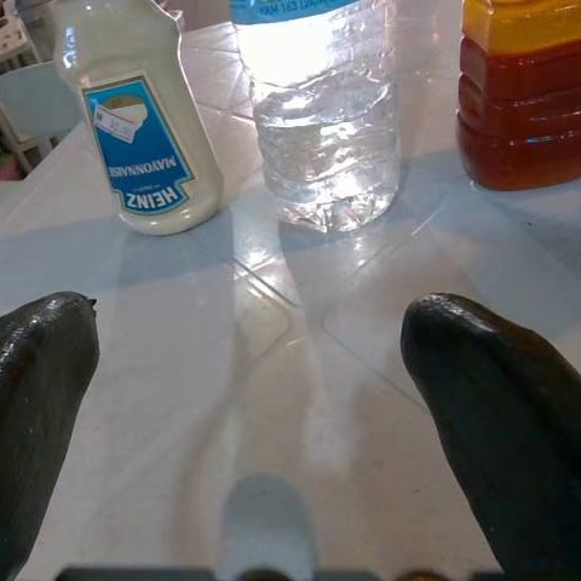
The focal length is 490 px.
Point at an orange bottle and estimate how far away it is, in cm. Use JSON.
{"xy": [530, 118], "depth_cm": 19.6}
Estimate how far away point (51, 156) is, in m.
0.425
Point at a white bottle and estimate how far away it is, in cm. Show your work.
Position in the image: (116, 51)
Endpoints: (88, 125), (191, 94)
Size in pixels = √((191 - 88)² + (125 - 94)²) = 108 px
True size ≈ 5.0 cm
Distance from the camera = focal length × true size / size in pixels = 490 × 5.0 / 108 = 22.7 cm
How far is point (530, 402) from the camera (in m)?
0.065
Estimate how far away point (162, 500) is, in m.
0.155
